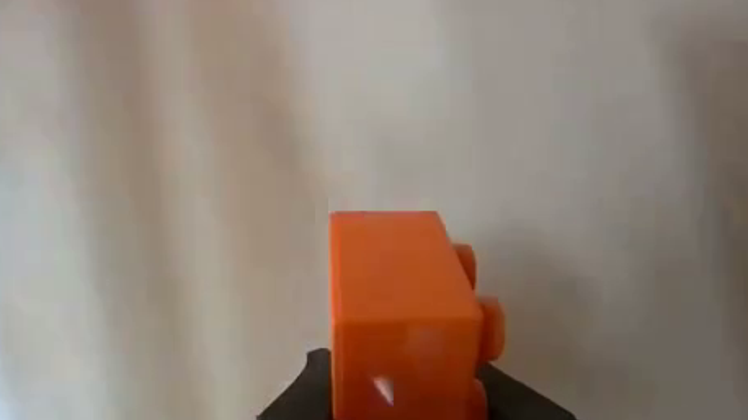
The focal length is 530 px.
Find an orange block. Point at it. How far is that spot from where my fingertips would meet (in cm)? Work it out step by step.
Where the fingertips would meet: at (395, 379), depth ~ 11.0 cm
Orange block: at (409, 339), depth ~ 7.1 cm
Forward = object depth - fingertip depth = 7.1 - 11.0 = -3.9 cm
Right of the fingertips ~ -0.2 cm
Down from the fingertips ~ -1.2 cm
Total distance = sqrt(forward**2 + right**2 + down**2) = sqrt((-3.9)**2 + (-0.2)**2 + (-1.2)**2) = 4.1 cm
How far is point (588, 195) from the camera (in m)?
0.12
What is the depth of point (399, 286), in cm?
7.5
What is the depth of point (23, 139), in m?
0.17
